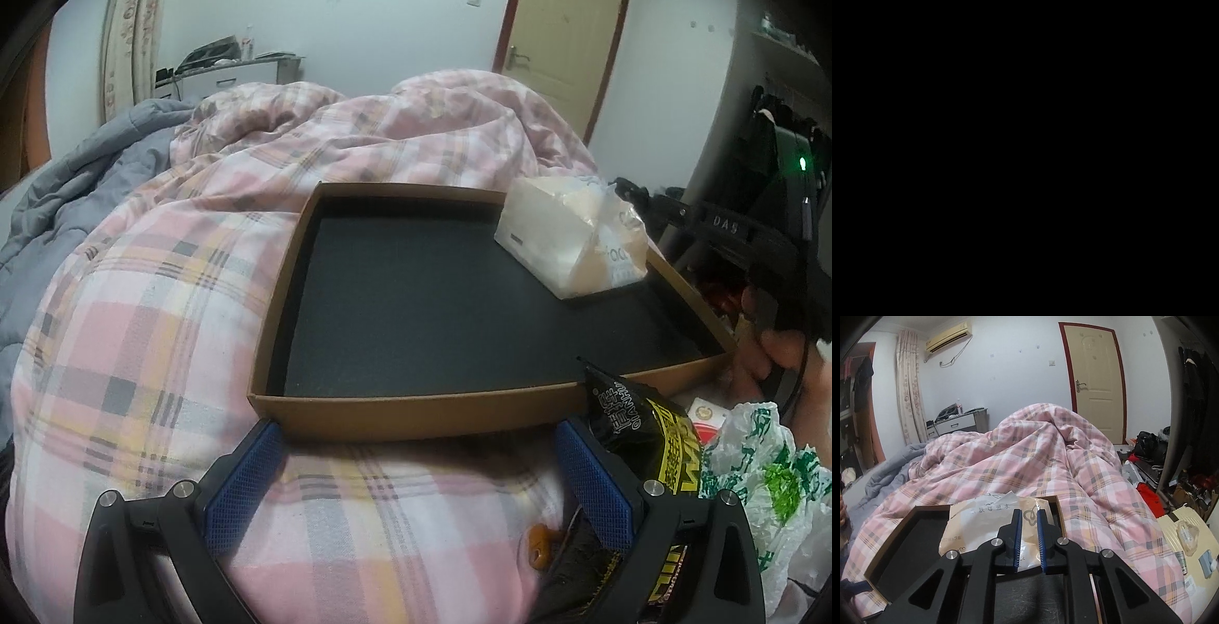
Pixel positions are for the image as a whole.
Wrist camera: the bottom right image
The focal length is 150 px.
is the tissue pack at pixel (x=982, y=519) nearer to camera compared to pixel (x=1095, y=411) Yep
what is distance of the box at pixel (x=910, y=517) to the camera 24 centimeters
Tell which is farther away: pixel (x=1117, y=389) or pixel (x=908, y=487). Pixel (x=1117, y=389)
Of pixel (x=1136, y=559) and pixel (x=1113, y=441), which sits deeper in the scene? Pixel (x=1113, y=441)
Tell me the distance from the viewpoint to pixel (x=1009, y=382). 169 centimeters
